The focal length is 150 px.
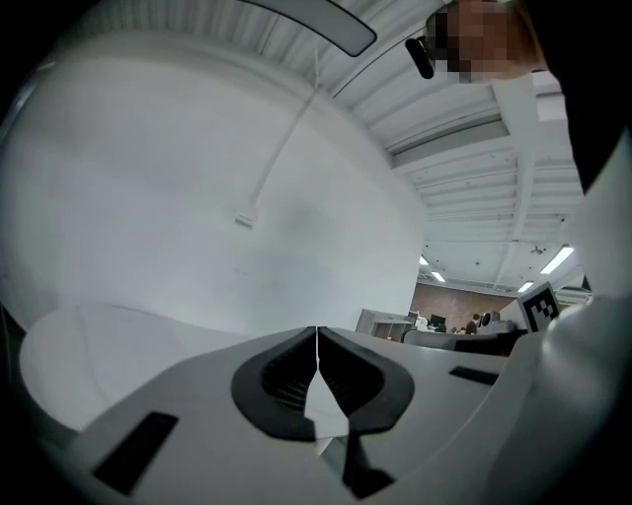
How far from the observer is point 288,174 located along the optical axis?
2.559 ft

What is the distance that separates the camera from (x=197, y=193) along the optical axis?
0.551m

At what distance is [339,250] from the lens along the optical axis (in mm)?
1005

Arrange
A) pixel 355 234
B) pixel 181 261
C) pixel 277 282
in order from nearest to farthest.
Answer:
pixel 181 261 → pixel 277 282 → pixel 355 234

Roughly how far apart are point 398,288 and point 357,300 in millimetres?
688

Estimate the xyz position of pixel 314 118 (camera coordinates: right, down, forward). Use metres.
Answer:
(-0.016, -0.948, 0.835)

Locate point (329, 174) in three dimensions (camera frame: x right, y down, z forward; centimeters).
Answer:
(8.4, -53.2, 92.5)

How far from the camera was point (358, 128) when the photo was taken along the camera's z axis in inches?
41.93

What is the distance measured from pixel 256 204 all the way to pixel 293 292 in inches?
20.52

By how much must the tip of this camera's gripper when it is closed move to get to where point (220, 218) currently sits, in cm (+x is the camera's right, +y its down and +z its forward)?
(-45.7, -21.8, 50.8)

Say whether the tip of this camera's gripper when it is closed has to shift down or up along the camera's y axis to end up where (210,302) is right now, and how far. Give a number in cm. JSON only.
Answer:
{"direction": "down", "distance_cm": 18.0}

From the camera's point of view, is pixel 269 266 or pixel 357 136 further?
pixel 357 136

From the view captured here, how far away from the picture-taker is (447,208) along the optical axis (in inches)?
61.90

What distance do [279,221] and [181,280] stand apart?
0.566 m

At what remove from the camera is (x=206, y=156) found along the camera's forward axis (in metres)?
0.551

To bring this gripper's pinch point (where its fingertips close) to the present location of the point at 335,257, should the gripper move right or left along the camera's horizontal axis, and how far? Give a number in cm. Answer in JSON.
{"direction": "right", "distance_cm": 11.6}

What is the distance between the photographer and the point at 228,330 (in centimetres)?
64.4

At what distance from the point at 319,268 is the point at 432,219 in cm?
210.0

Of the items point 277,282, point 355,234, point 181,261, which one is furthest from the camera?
point 355,234

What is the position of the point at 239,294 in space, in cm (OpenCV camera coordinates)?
(-38.3, 20.4, 67.8)

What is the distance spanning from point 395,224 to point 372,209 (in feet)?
1.312

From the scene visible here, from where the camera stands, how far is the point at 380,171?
1.229 meters

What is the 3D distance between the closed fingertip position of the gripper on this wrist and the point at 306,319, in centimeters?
86.7

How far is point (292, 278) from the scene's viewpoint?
2.724ft

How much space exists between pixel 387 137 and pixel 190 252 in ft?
5.635
